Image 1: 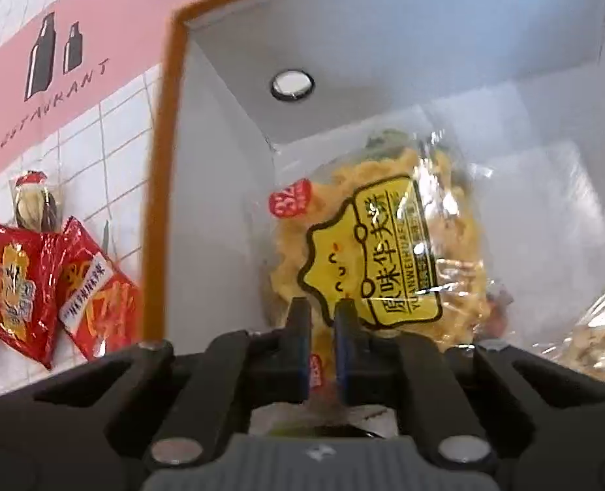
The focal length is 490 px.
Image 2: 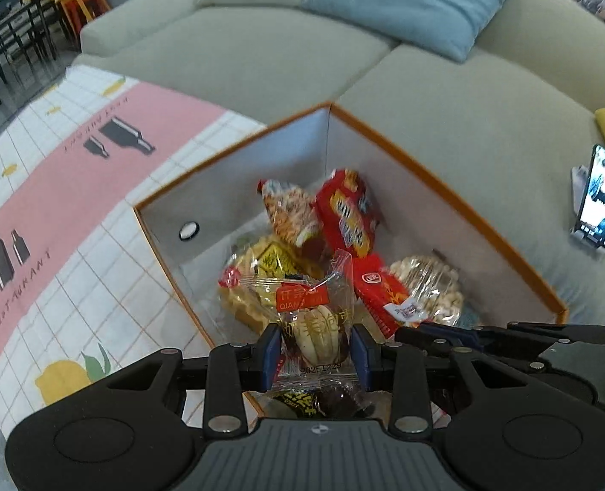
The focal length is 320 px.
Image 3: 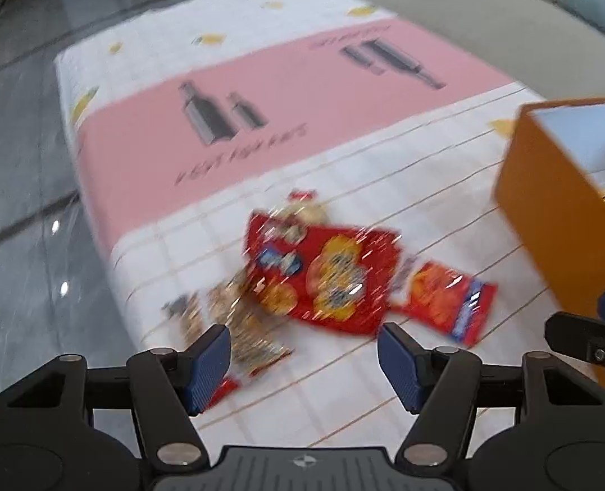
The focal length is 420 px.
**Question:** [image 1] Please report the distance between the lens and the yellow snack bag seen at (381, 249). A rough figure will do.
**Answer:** 17 cm

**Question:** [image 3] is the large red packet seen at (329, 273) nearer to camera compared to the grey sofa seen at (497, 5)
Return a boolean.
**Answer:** True

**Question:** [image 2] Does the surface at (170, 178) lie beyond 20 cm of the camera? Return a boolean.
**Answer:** True

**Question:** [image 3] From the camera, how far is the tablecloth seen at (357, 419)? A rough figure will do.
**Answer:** 28 cm

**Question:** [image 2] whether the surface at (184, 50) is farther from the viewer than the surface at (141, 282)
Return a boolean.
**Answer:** True

